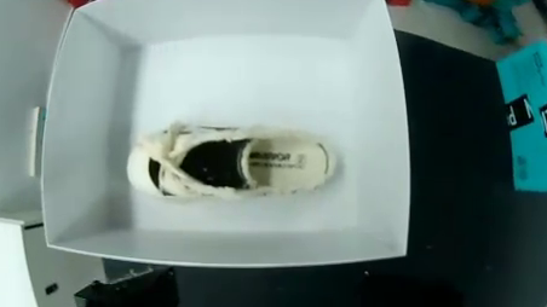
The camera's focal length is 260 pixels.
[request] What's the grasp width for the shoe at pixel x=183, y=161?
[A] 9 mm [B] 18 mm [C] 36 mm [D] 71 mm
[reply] D
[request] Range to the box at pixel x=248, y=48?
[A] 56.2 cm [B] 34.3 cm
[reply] B
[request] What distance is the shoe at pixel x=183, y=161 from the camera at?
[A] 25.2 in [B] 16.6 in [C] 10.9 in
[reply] C
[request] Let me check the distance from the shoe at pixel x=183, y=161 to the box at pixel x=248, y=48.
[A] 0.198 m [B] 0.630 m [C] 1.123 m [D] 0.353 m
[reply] A
